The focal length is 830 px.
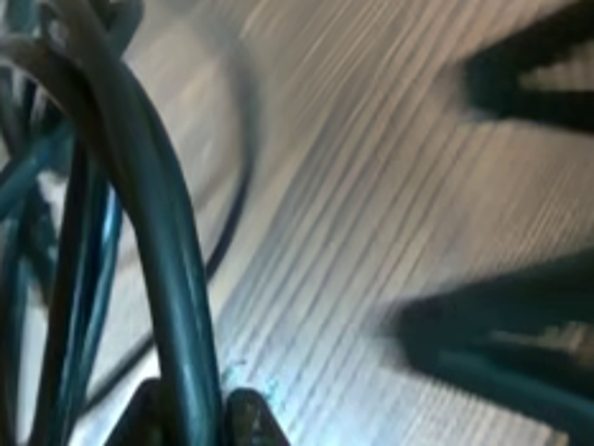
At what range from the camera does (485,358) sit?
0.17 meters

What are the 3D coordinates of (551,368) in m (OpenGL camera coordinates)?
(0.048, -0.027, -0.167)

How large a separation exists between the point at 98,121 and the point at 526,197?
1.091ft

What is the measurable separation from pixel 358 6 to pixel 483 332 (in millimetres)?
227

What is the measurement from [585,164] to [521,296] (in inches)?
11.79

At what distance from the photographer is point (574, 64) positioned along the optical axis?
0.23 meters

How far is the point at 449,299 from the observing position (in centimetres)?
16.2

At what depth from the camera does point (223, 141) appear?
1.074ft

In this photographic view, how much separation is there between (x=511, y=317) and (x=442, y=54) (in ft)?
0.81

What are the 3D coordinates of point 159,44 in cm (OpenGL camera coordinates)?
(-5.3, 6.9, -31.2)

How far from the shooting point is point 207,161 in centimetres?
32.4

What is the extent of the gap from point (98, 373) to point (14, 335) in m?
0.04

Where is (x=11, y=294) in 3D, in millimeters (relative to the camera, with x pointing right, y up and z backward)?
(-95, -24, -272)

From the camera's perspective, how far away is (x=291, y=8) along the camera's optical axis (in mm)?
343

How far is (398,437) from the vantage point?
375mm

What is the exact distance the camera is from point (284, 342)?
345 mm

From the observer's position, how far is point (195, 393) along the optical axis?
0.283 feet

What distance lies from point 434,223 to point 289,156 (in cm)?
8.1
